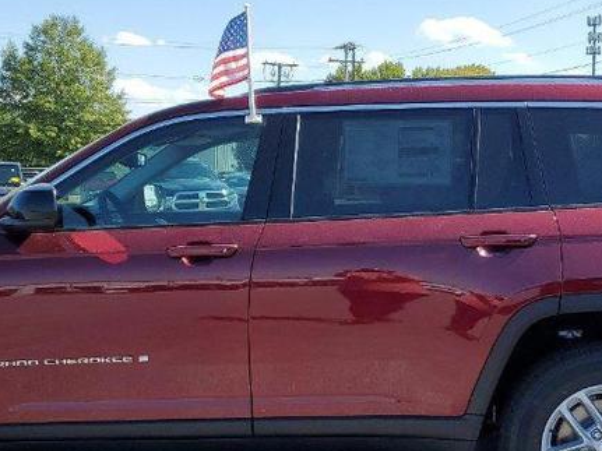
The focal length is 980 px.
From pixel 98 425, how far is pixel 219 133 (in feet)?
4.37

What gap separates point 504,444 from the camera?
13.0 feet

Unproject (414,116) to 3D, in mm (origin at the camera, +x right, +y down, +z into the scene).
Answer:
(473, -454, 4141)

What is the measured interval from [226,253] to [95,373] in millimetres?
737

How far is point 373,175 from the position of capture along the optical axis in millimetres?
4107

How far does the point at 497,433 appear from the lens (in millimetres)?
4034

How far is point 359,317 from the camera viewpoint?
3.91m

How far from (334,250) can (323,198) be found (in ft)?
0.82

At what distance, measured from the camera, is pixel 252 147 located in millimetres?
4171

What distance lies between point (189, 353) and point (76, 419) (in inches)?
22.2

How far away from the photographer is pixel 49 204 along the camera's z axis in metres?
3.91

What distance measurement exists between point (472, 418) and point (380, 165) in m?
1.11

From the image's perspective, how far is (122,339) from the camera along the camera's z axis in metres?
3.97

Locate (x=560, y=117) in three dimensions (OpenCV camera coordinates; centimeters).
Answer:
(109, -45, 415)

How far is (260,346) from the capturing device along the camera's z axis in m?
3.95

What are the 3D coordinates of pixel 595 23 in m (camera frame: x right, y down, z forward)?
(18.96, -12.99, 64.09)

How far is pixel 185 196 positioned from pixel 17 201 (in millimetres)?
685

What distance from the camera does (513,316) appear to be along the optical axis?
389cm
